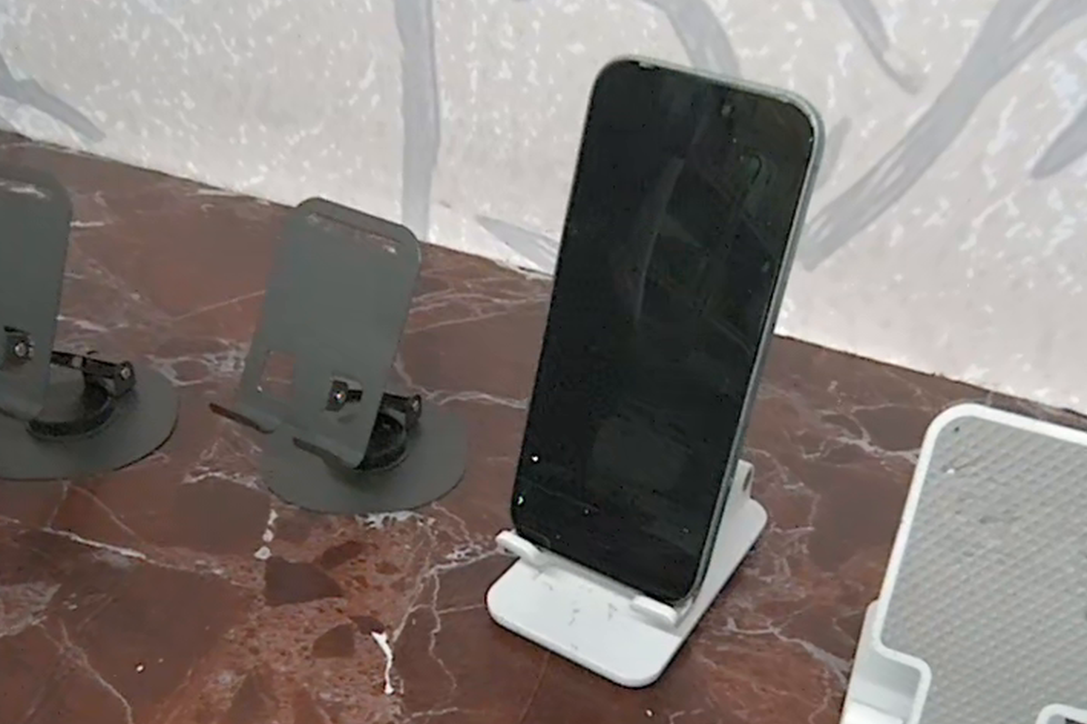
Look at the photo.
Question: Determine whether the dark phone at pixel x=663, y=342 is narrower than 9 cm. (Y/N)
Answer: Y

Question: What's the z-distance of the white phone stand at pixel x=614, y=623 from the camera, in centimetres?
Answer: Approximately 34.8 cm

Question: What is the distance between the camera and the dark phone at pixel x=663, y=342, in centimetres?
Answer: Approximately 31.3 cm

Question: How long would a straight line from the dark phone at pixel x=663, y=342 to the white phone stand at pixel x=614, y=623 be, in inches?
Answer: Approximately 3.6 in

